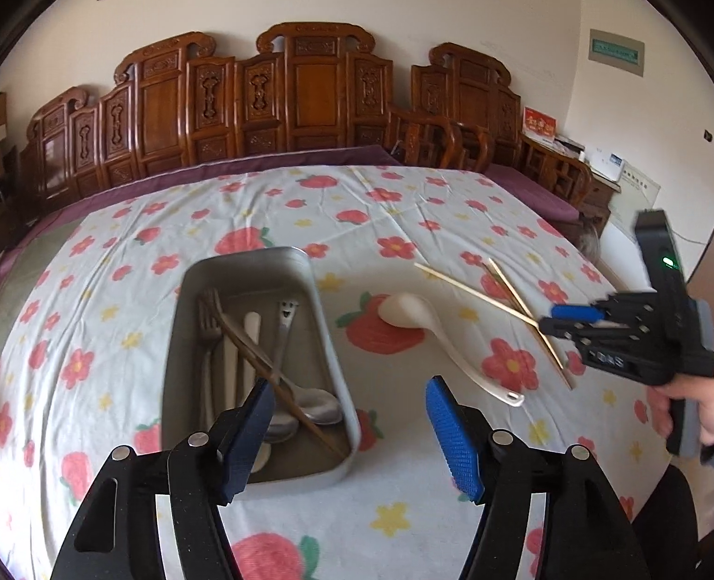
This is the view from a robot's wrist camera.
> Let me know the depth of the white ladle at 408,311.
Depth: 0.271 m.
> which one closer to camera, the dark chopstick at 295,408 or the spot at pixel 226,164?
Pretty sure it's the dark chopstick at 295,408.
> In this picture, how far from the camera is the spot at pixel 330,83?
I'd say 1.014 m.
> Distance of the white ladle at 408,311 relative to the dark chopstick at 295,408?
About 0.139 m apart.
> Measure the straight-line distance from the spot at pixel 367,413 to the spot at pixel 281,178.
Close to 0.503 m.
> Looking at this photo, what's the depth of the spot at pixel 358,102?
The camera is 1.086 m from the spot at pixel 358,102.
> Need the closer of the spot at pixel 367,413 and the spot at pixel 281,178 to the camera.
The spot at pixel 367,413 is closer.
